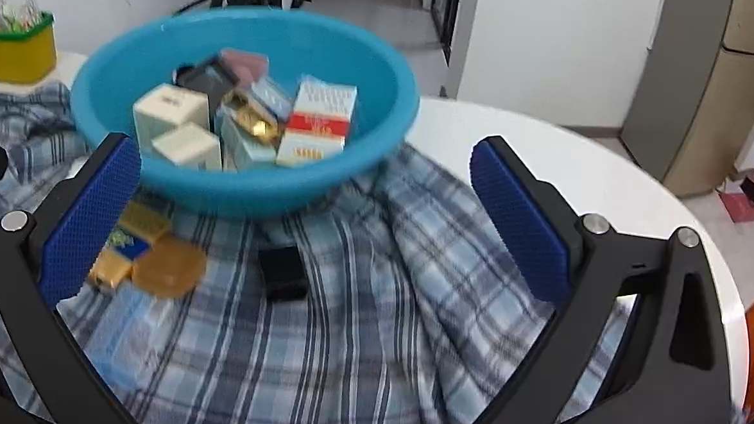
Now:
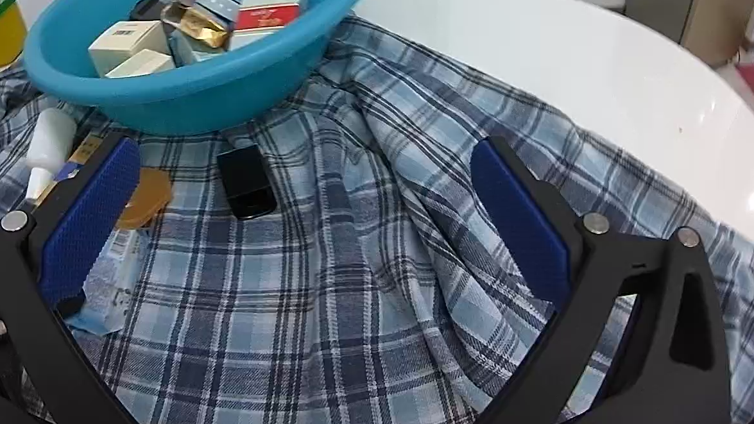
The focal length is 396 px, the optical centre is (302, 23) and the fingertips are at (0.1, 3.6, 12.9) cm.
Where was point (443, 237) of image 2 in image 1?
[451, 344]
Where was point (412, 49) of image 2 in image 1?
[438, 172]
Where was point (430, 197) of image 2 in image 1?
[444, 311]
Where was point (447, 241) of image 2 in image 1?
[454, 348]
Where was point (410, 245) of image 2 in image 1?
[420, 345]
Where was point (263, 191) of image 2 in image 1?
[299, 286]
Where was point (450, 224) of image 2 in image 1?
[458, 335]
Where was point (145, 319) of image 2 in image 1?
[171, 379]
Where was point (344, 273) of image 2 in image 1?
[366, 364]
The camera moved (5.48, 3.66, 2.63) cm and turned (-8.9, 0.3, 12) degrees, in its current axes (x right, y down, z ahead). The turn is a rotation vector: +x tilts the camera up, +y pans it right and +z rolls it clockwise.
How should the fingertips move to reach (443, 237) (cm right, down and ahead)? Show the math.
Match in image 1: (451, 344)
Lens distortion: too large to triangulate
Depth by eye ≈ 17.7 cm
Right of the camera ≈ 7.5 cm
Down from the camera ≈ 11.3 cm
Offset = (right, down, depth) - fingertips = (7.5, 11.3, 17.7) - (0.1, 3.6, 12.9) = (7.4, 7.7, 4.8) cm
Would the fingertips close on that exact spot? no
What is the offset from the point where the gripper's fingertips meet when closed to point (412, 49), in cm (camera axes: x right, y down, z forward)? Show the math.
Match in image 1: (438, 172)
Lens distortion: too large to triangulate
Depth by eye ≈ 34.0 cm
Right of the camera ≈ 9.7 cm
Down from the camera ≈ 2.2 cm
Offset = (right, down, depth) - fingertips = (9.7, 2.2, 34.0) - (0.1, 3.6, 12.9) = (9.6, -1.4, 21.1) cm
Would the fingertips close on that exact spot? no
